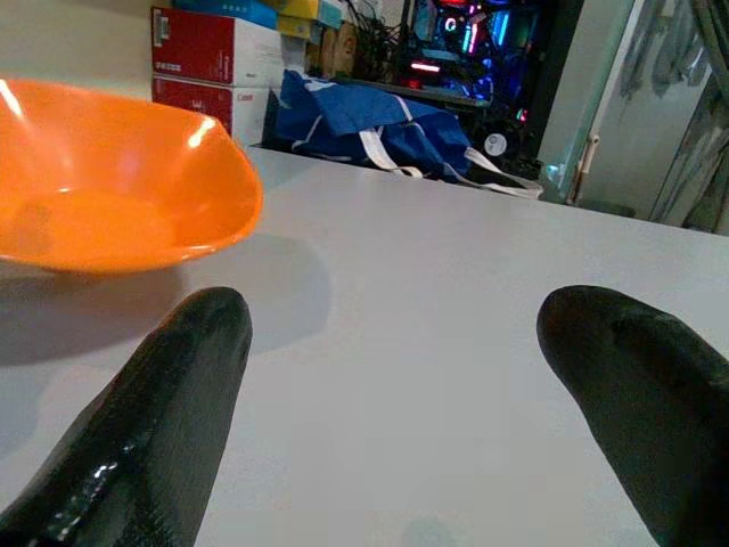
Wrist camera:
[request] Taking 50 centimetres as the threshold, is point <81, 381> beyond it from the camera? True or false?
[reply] false
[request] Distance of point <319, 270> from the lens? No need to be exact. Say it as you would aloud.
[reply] thirty-six centimetres
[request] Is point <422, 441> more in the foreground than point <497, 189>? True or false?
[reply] true
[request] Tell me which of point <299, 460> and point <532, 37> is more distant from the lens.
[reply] point <532, 37>
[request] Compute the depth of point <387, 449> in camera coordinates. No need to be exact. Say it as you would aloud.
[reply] twenty centimetres
